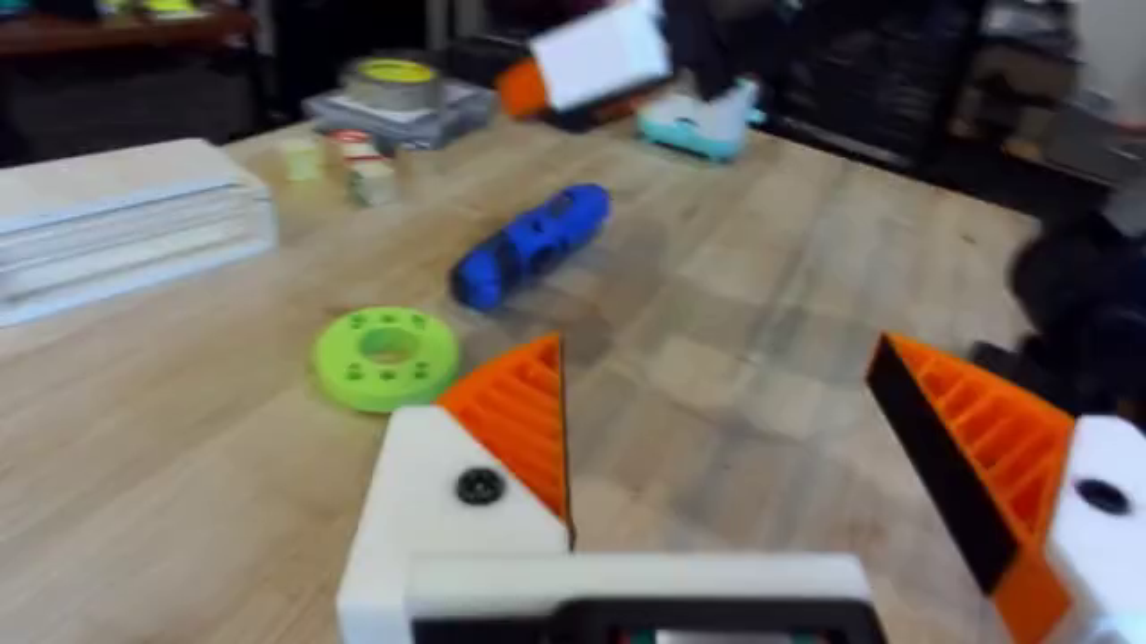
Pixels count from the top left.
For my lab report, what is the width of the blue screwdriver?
5.1 centimeters

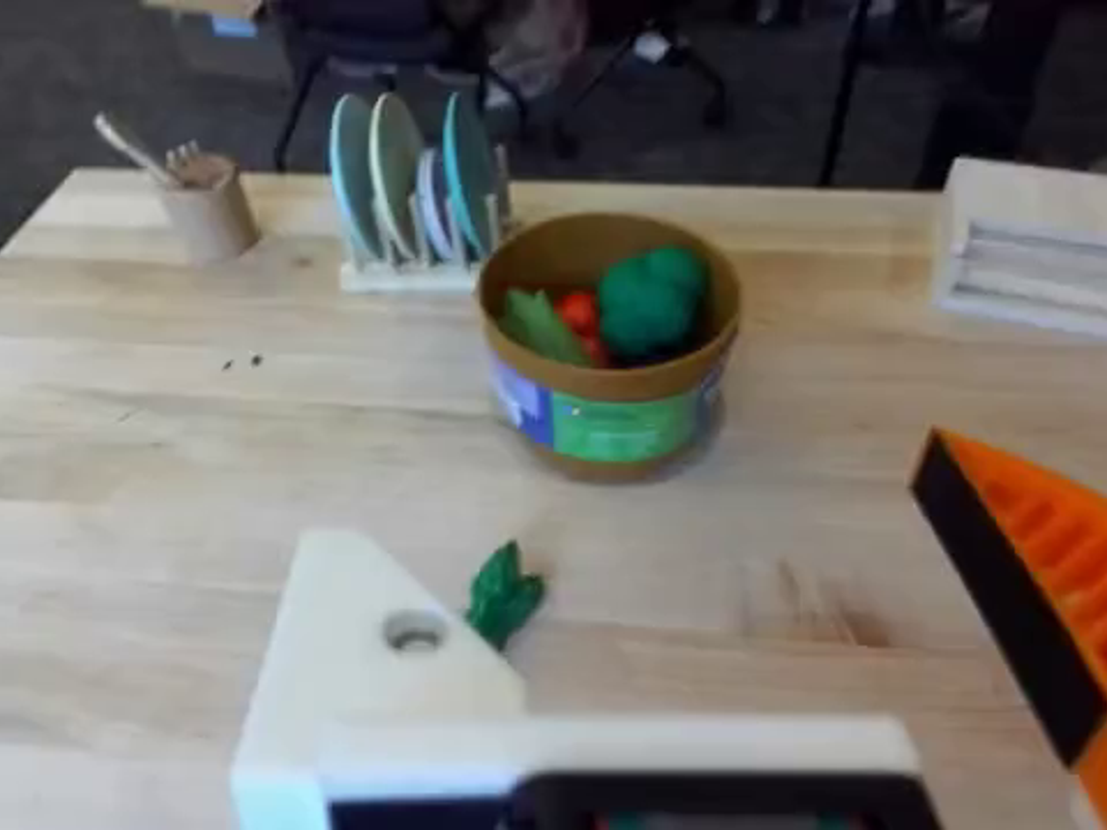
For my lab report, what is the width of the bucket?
11.9 centimeters

